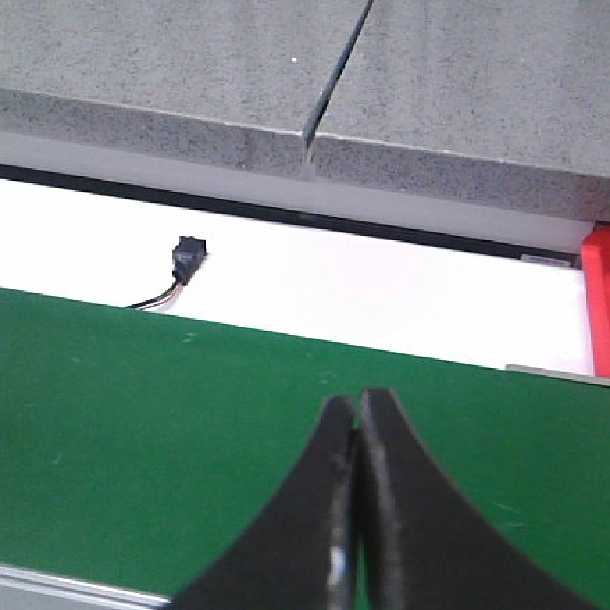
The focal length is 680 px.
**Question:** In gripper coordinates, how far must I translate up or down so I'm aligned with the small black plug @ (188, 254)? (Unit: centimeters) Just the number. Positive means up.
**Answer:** -10.5

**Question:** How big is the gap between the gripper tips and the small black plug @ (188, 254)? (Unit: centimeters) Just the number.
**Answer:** 41.7

